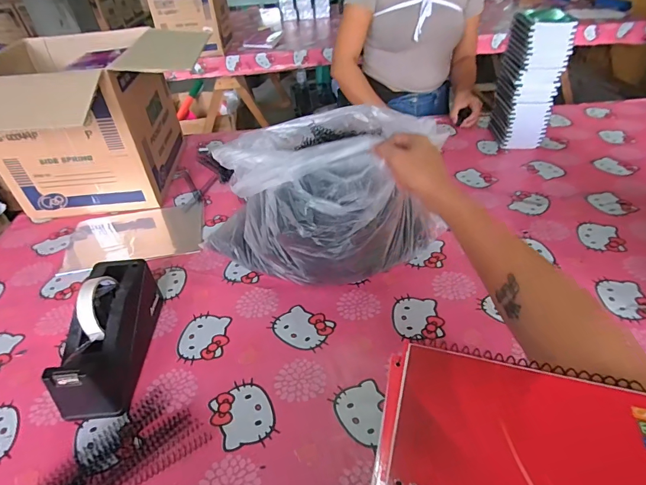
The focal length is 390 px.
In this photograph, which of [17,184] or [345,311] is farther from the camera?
[17,184]

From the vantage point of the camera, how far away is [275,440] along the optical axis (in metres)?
0.460

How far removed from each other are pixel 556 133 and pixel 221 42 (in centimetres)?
154.8

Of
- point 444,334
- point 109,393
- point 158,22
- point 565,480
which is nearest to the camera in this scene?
point 565,480

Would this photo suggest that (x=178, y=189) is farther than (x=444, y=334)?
Yes

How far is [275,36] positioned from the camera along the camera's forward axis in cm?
230.3

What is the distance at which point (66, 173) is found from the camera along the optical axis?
790 mm

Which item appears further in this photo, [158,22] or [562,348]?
[158,22]

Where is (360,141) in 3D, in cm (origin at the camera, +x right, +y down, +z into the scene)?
(5.0, -13.5, 51.8)

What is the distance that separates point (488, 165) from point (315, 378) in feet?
2.219

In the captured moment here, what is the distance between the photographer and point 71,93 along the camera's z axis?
33.97 inches

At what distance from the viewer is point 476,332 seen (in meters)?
0.563

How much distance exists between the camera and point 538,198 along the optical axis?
2.658ft

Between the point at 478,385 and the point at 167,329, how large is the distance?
510mm

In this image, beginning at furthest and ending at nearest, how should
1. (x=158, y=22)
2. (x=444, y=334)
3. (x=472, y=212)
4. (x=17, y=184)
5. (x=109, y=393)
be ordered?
(x=158, y=22) → (x=17, y=184) → (x=444, y=334) → (x=109, y=393) → (x=472, y=212)

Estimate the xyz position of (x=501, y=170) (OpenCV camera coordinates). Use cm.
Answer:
(41.5, -16.7, 90.1)

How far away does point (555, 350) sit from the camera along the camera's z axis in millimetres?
325

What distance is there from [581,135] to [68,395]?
1.241 m

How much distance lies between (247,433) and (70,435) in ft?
0.722

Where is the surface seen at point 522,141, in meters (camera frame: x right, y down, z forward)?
(0.491, -0.249, 0.958)

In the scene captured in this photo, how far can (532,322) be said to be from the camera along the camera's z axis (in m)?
0.347

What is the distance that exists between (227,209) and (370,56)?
0.681m

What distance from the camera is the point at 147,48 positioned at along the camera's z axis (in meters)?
0.752
